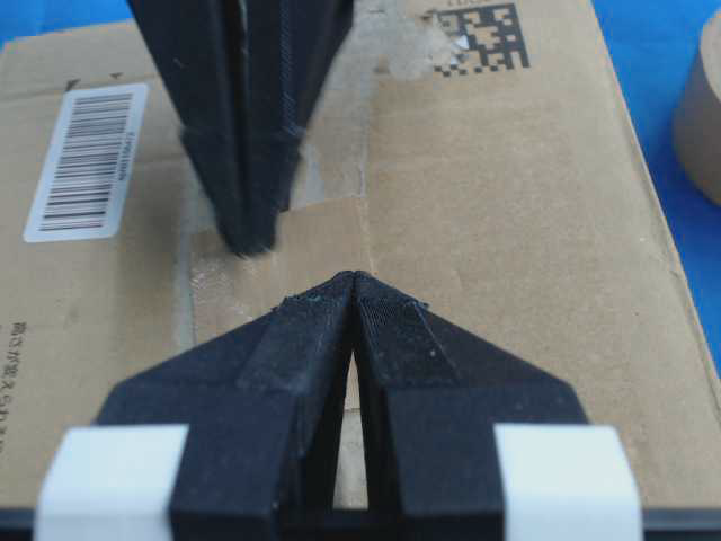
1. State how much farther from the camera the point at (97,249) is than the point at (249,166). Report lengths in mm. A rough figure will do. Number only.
33
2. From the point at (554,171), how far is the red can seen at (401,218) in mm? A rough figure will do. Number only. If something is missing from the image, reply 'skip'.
skip
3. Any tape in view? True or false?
true
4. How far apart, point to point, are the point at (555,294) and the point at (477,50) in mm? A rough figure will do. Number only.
87
